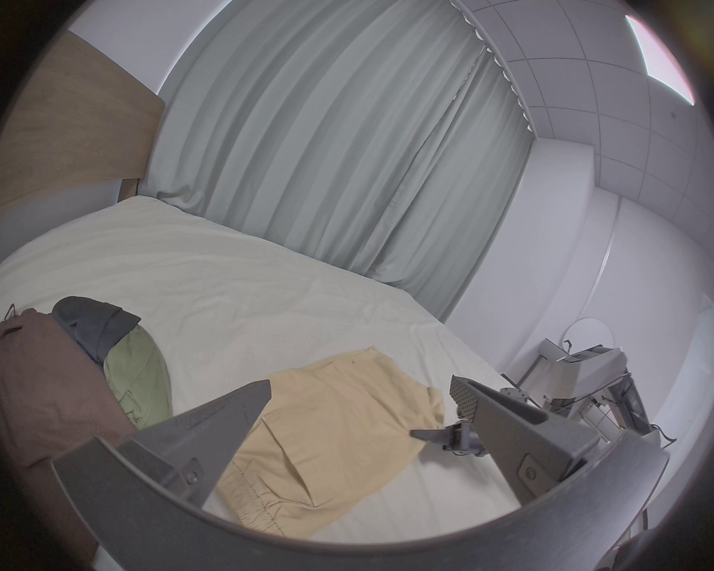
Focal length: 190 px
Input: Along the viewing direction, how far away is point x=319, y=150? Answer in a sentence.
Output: The distance between the camera and point x=319, y=150 comes out to 91.6 cm.
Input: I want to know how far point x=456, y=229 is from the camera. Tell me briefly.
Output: From the lens, point x=456, y=229 is about 158.5 cm away.
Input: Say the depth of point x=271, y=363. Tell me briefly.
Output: The z-distance from the camera to point x=271, y=363 is 32.1 cm.
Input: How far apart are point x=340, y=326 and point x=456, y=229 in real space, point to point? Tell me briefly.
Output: The 3D distance between point x=340, y=326 and point x=456, y=229 comes to 152.1 cm.
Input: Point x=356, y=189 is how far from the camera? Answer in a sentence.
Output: As far as I can tell, point x=356, y=189 is 112.2 cm from the camera.
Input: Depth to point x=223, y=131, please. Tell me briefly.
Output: Point x=223, y=131 appears at a camera distance of 66.3 cm.
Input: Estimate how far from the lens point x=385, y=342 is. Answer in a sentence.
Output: Relative to the camera, point x=385, y=342 sits at a depth of 62.7 cm.
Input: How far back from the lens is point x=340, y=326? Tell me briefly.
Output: Point x=340, y=326 appears at a camera distance of 57.8 cm.
